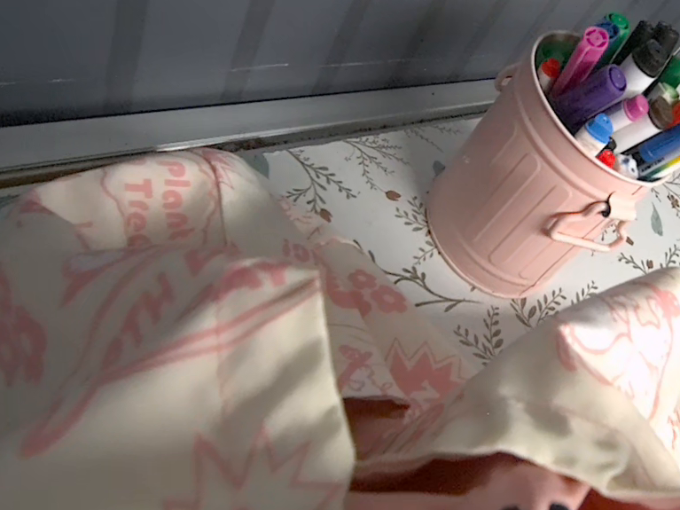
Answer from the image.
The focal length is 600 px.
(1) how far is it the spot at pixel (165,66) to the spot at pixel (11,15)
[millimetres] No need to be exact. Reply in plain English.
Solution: 66 mm or so.
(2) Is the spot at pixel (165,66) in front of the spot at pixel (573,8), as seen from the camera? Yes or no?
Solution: Yes.
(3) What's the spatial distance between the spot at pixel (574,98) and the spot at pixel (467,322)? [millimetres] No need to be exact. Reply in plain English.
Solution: Estimated: 129 mm.
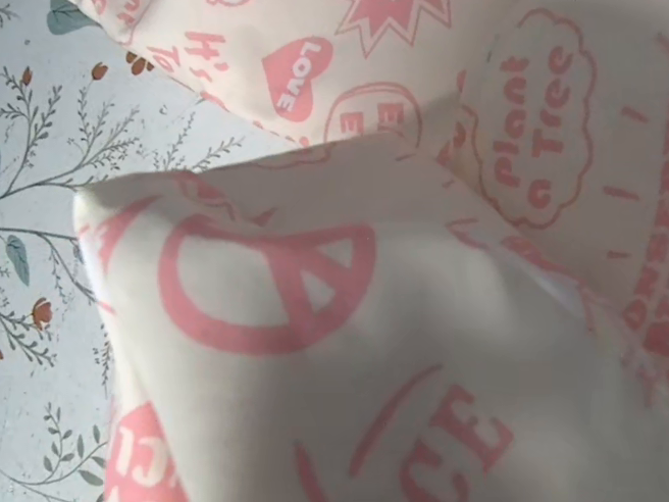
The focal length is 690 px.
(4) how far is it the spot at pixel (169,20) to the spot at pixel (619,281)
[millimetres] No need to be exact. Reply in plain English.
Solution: 183 mm or so.
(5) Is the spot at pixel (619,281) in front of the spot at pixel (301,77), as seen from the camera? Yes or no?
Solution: Yes.
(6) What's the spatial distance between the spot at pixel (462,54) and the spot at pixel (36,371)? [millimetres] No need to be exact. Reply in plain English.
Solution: Estimated: 219 mm.
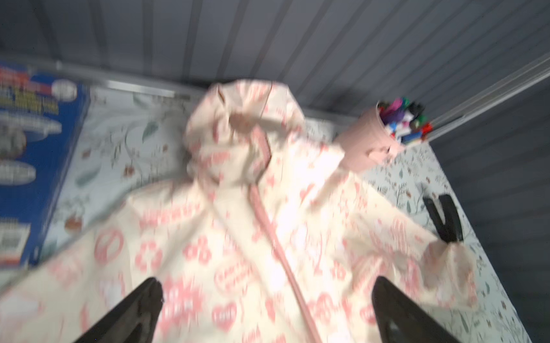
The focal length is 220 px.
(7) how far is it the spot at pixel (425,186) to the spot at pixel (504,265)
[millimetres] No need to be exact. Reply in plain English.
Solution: 287 mm or so.
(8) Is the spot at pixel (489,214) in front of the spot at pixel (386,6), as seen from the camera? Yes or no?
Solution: No.
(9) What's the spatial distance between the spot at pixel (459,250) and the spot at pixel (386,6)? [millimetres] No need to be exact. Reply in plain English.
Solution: Estimated: 459 mm.
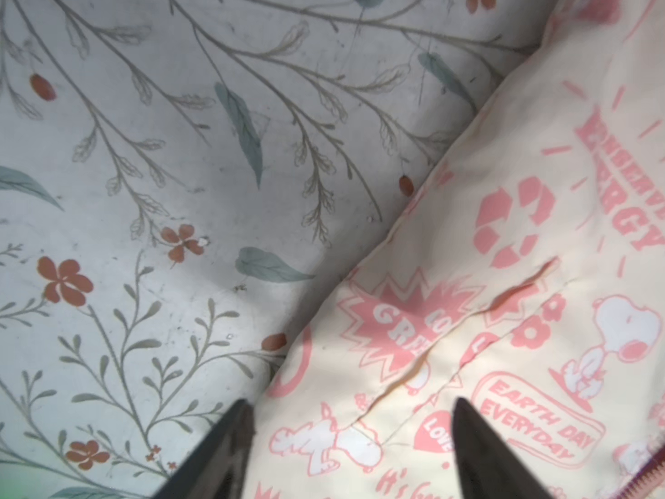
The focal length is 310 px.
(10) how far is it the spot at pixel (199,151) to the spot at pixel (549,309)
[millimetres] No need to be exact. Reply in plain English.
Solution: 151 mm or so.
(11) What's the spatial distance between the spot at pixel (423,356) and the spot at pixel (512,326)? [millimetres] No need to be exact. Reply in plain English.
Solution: Estimated: 40 mm.
